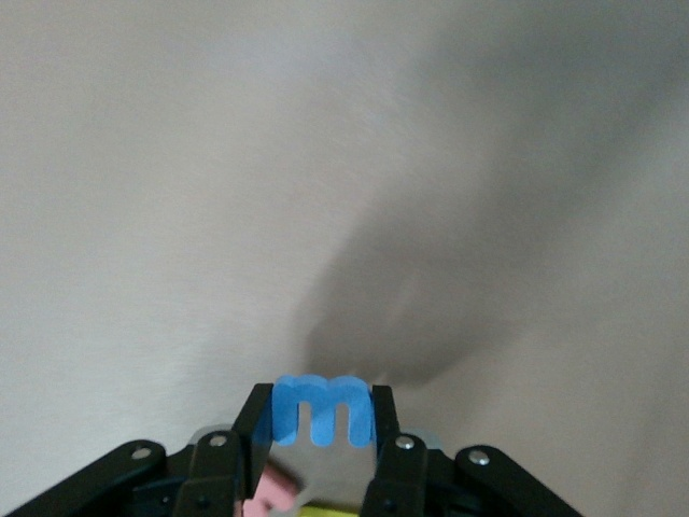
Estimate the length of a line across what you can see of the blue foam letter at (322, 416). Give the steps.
True span ≈ 2.4 cm
Edge pixels: (322, 378), (322, 446)
Span in the image = 446 - 378 = 68 px
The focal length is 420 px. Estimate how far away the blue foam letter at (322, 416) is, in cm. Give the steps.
Depth = focal length × true span / span in the image = 420 × 2.4 / 68 = 14.8 cm
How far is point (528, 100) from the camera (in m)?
0.16
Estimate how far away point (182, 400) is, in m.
0.18
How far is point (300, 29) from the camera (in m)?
0.17
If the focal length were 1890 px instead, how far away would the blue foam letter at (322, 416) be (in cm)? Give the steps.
Depth = focal length × true span / span in the image = 1890 × 2.4 / 68 = 66.7 cm
